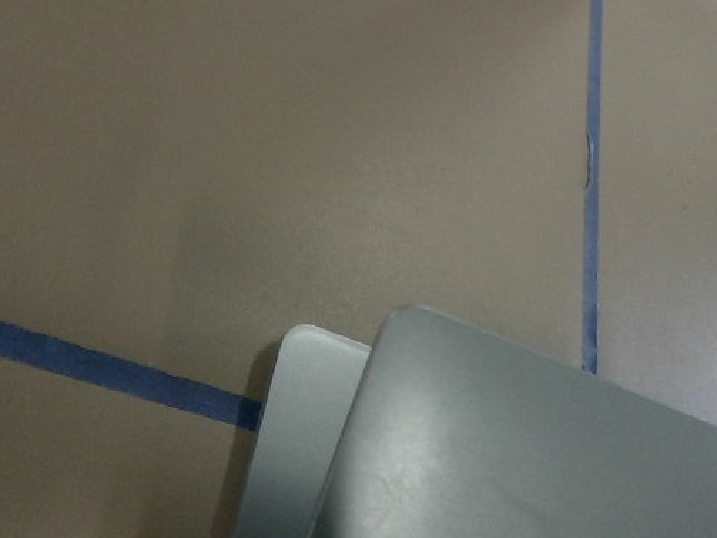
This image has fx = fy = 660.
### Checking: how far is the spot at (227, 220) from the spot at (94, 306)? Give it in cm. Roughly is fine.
approximately 6 centimeters

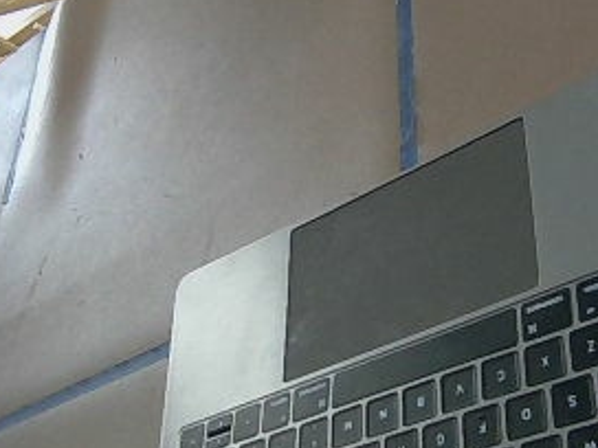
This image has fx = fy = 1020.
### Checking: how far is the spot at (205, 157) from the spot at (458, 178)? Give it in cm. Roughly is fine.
approximately 22 centimeters

